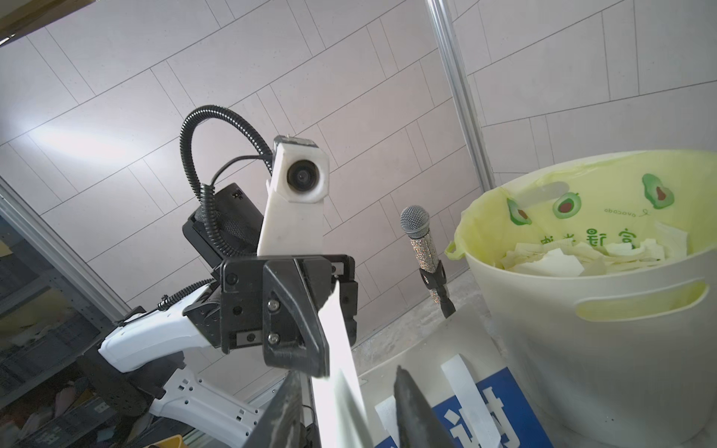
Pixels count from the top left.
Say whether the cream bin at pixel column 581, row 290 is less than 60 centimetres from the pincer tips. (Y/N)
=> Y
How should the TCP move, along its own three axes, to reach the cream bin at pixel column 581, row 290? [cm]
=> 21.9 centimetres right / 5.9 centimetres down / 13.0 centimetres forward
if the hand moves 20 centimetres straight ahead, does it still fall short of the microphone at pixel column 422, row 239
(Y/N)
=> Y
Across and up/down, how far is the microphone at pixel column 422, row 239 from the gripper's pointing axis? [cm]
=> 13.0 centimetres right / 11.4 centimetres down
